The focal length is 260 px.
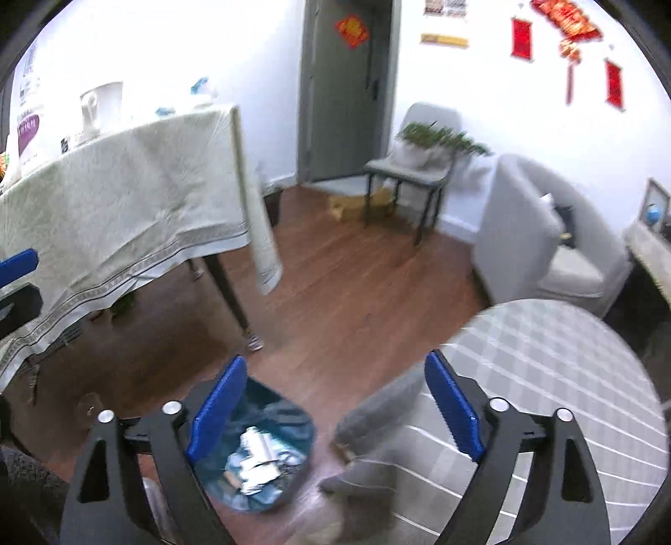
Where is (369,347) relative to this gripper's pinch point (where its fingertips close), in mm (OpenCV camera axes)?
(118, 188, 741)

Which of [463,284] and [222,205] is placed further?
[463,284]

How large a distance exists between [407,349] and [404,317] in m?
0.159

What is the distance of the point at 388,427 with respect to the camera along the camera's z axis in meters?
0.279

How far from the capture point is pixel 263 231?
1.759 ft

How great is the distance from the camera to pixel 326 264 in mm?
1251

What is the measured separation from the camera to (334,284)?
1.134 meters

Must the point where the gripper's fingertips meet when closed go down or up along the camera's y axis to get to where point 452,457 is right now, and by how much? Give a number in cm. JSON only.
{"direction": "down", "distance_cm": 9.2}

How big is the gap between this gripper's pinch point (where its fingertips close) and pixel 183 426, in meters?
0.084

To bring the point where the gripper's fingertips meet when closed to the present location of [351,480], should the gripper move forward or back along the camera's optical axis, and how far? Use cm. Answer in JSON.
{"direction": "forward", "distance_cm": 10.0}

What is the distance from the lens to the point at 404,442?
0.159 metres

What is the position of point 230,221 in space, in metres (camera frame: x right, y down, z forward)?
(-0.203, -0.119, 0.463)

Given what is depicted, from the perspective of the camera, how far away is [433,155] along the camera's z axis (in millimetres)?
1239

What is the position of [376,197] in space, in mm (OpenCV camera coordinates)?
(284, -587, 1688)

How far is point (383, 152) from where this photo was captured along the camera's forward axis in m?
1.634

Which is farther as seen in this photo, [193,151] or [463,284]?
[463,284]

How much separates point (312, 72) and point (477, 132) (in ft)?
4.796

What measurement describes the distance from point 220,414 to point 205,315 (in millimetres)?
985

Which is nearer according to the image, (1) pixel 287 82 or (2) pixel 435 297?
(2) pixel 435 297

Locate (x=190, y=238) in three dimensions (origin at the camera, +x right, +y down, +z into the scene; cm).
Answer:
(-27.9, -8.6, 43.8)

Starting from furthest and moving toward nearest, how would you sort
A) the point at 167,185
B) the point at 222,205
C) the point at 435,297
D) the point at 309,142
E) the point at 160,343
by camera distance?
the point at 309,142 > the point at 435,297 > the point at 160,343 > the point at 222,205 > the point at 167,185

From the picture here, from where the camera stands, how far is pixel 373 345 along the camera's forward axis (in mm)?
878

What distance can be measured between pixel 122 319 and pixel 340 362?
980 millimetres

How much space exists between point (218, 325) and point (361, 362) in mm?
548

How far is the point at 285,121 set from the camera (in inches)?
71.68

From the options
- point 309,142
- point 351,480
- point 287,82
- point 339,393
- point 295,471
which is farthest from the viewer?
point 309,142

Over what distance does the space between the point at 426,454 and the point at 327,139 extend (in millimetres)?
2501
